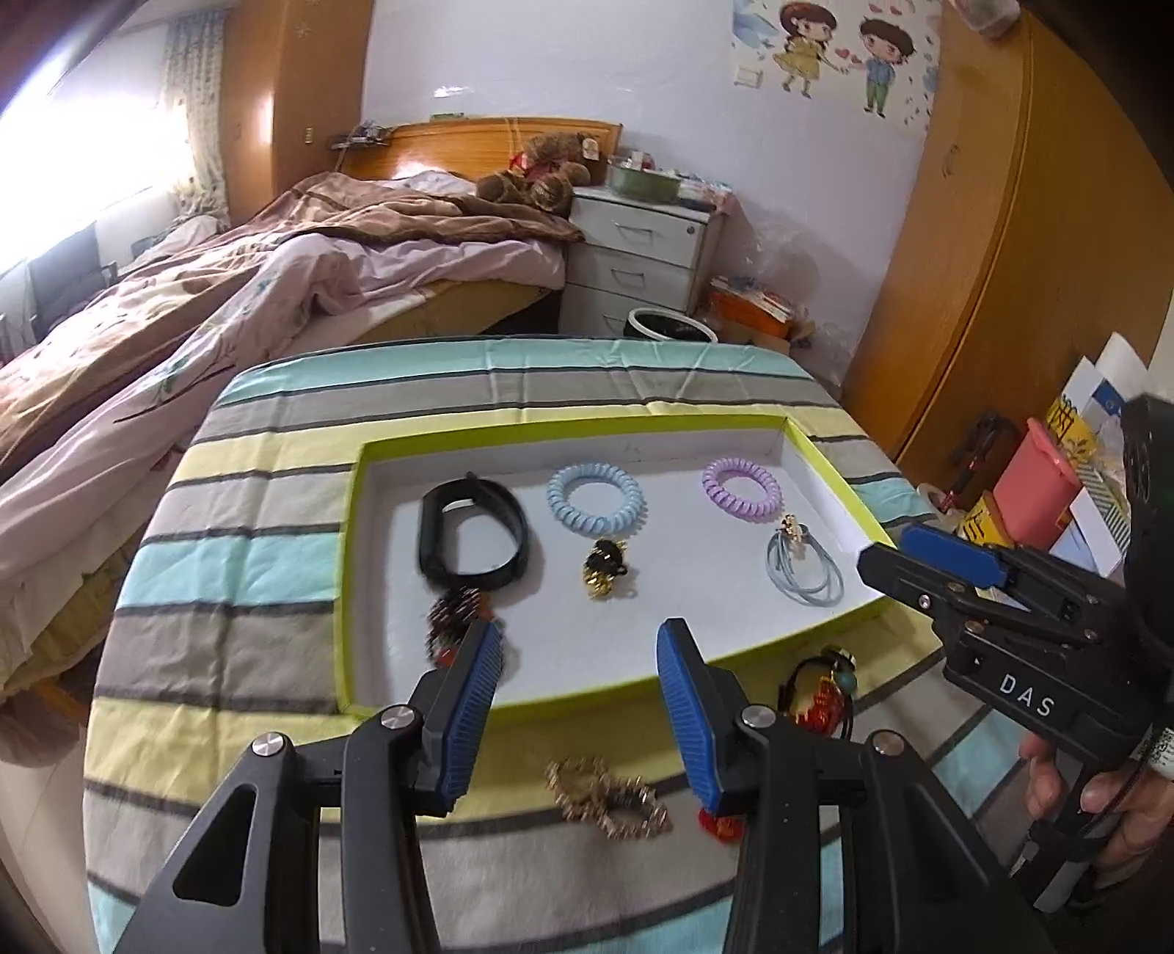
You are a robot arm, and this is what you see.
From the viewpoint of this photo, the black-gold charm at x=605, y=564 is 0.205 m away.
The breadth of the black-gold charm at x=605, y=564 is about 0.021 m.
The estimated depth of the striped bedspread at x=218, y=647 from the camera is 0.151 m.
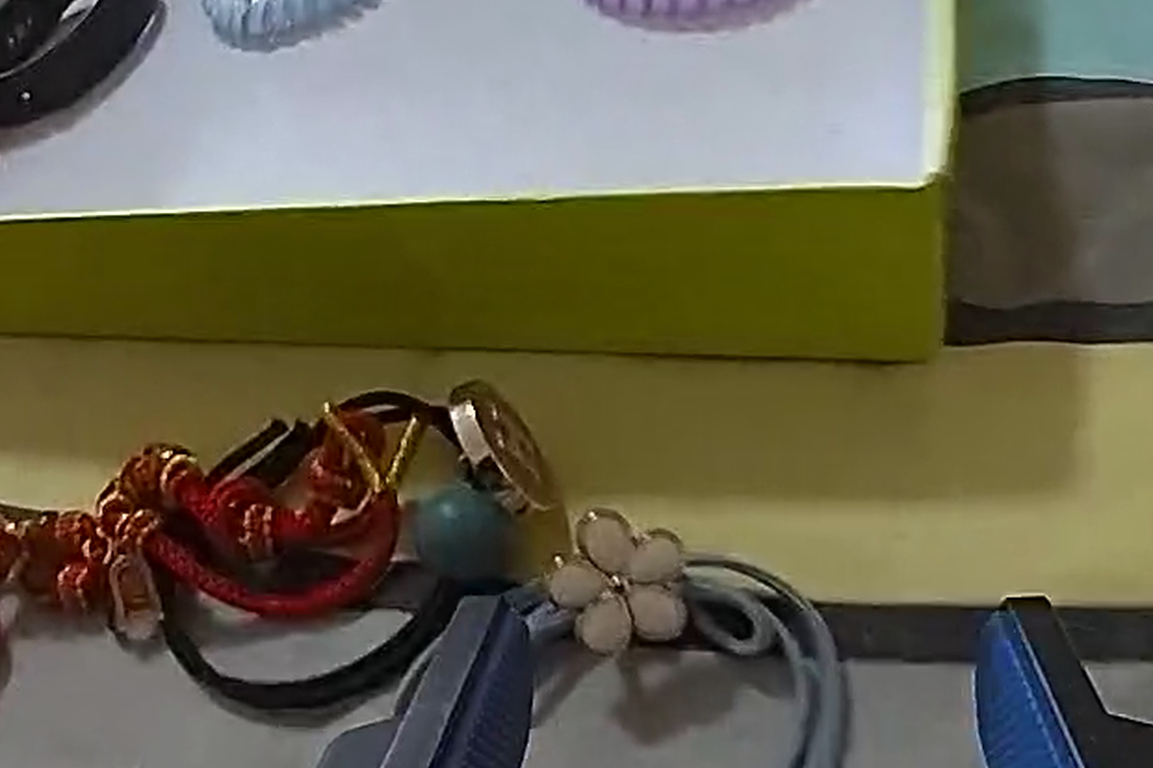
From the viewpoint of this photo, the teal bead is 0.143 m away.
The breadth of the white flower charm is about 0.017 m.
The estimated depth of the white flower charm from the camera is 0.135 m.
